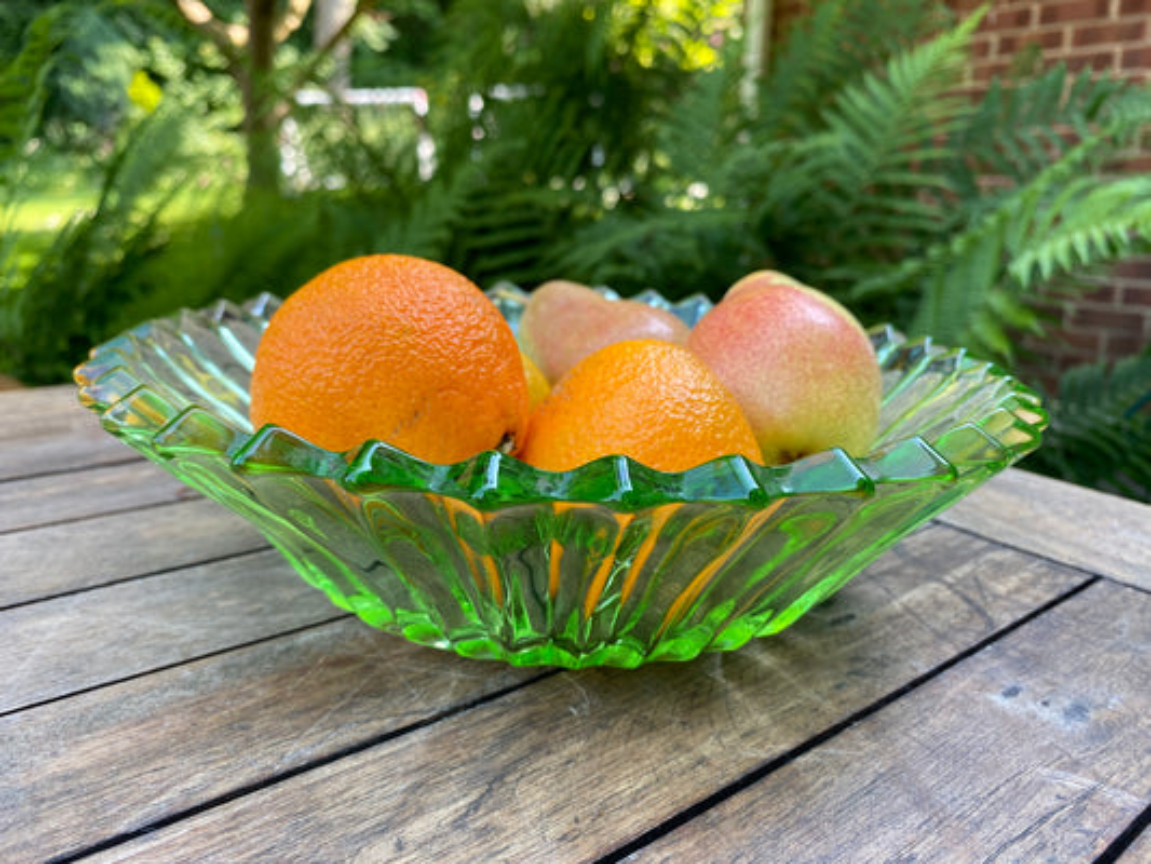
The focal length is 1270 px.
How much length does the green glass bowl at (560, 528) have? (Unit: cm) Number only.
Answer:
27.0
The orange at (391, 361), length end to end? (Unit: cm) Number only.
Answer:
8.7
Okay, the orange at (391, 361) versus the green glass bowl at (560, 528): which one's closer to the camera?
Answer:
green glass bowl
